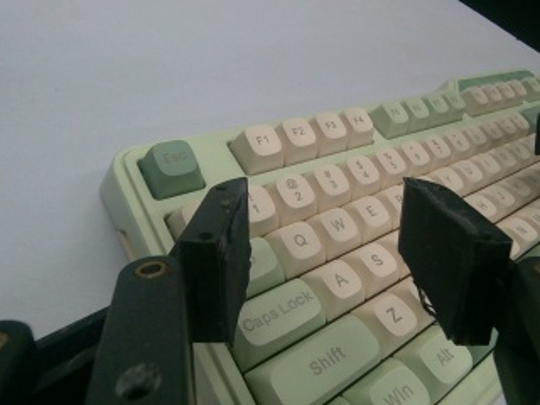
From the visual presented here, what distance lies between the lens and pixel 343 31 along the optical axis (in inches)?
13.79

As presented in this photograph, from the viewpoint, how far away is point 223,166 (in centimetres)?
15.0

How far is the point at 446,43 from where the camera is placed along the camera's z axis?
403 mm

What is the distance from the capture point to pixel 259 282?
0.117 meters

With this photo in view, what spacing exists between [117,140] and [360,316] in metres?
0.143

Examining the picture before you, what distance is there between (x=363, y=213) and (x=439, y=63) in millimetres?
290

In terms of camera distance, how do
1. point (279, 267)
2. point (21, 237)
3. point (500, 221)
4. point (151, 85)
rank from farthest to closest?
point (151, 85) → point (500, 221) → point (21, 237) → point (279, 267)

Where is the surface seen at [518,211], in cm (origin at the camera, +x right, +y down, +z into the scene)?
(12.9, 0.5, 18.3)

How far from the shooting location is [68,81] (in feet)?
0.679

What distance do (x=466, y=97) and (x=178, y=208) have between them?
0.206m

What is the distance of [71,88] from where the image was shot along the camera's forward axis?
0.203 meters

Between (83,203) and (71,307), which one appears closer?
(71,307)

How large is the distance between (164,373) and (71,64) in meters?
0.222

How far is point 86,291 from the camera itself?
0.440 ft

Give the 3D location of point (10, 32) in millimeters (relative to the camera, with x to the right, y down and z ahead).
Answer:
(-152, -100, 223)

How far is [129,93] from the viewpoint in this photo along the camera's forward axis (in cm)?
21.2

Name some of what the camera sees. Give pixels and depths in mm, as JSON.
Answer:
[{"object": "keyboard", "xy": [353, 253], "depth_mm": 135}]

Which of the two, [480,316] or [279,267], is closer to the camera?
[480,316]
